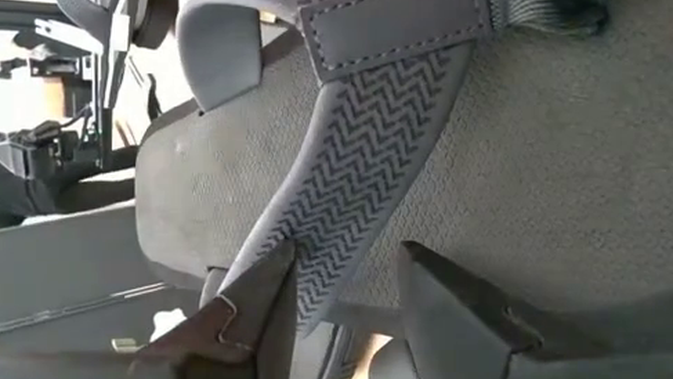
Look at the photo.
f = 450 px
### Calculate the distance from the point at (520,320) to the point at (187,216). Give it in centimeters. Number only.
16.4

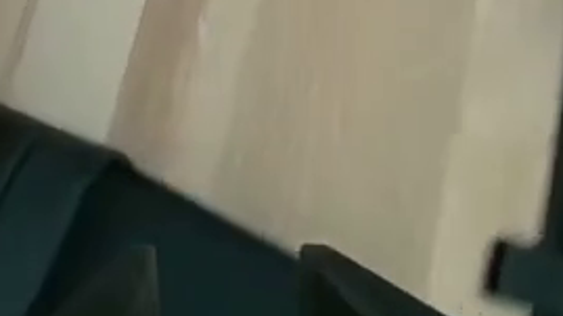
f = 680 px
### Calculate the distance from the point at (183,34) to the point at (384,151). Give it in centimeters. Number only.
9.5

